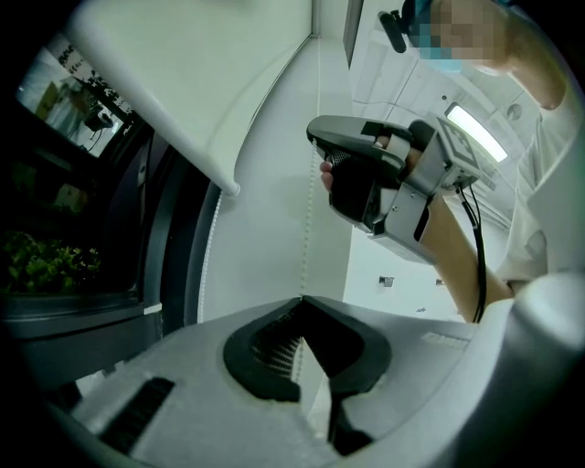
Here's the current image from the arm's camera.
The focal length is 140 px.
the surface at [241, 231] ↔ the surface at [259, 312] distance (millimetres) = 155
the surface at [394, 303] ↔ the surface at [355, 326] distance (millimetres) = 2085
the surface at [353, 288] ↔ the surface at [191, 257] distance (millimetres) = 1769
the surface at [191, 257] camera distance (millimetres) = 174
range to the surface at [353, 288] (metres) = 1.569
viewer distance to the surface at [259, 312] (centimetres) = 8.3
